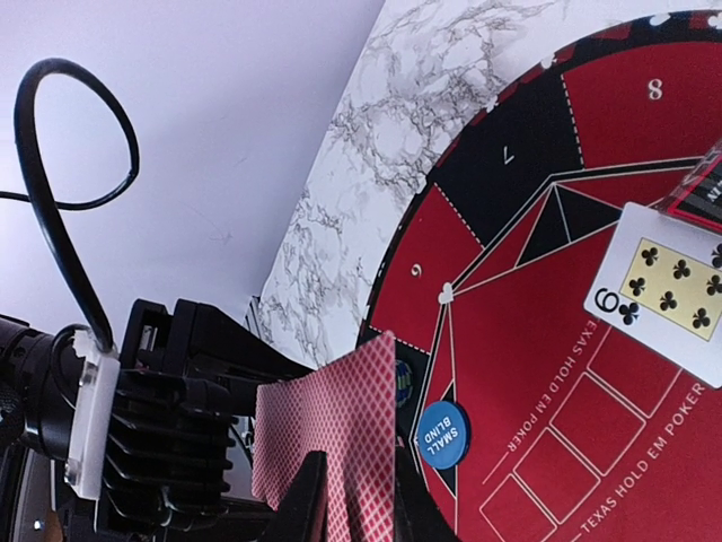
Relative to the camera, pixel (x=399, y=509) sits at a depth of 0.07 m.
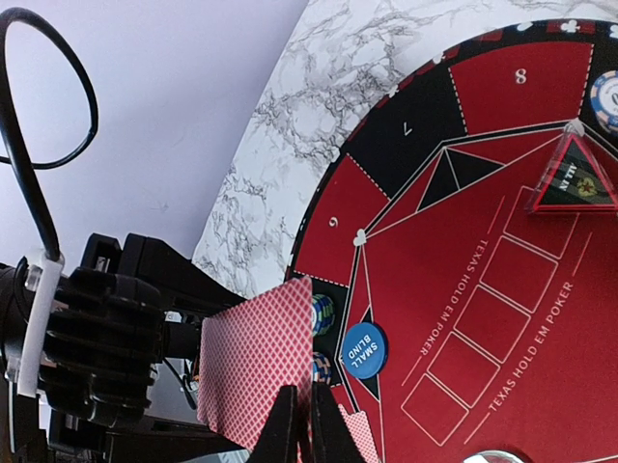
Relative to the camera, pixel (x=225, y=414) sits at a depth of 0.13 m.
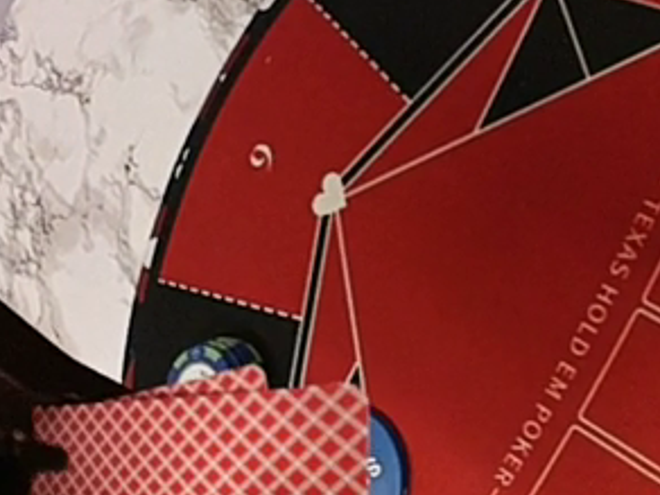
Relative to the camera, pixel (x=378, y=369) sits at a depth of 0.26 m.
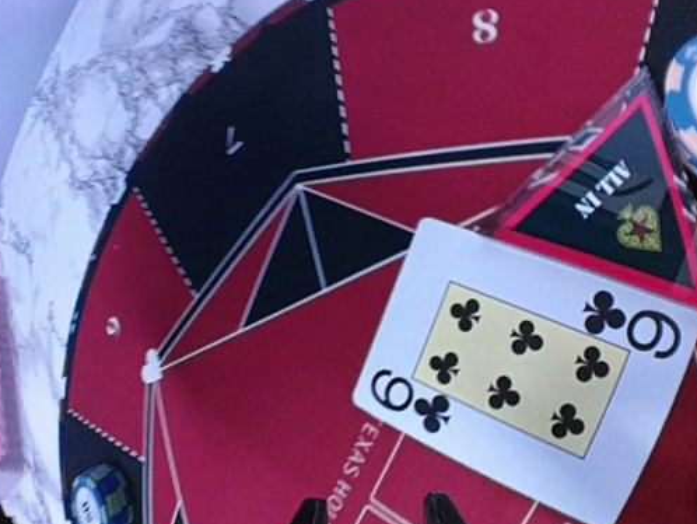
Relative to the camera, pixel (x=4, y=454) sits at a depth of 0.08 m.
